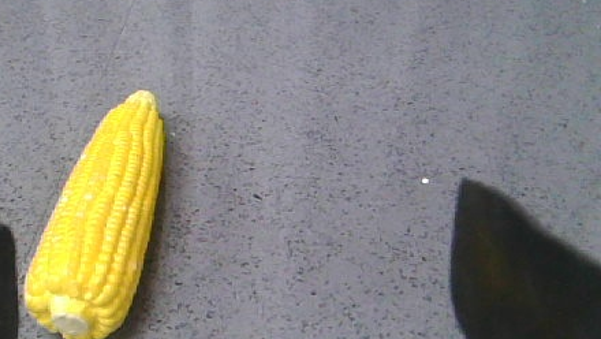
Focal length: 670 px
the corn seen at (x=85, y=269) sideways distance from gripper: 6.7cm to the left
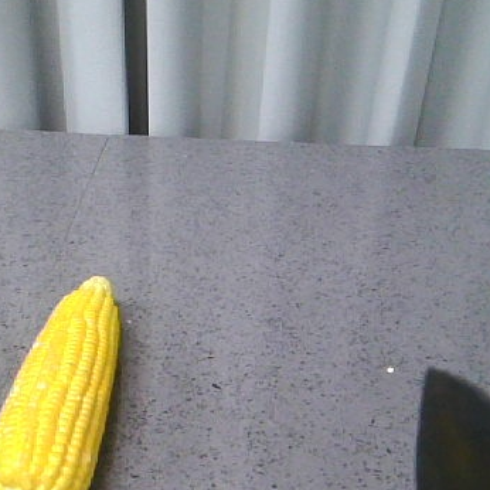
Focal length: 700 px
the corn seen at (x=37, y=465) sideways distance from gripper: 6.7cm to the left
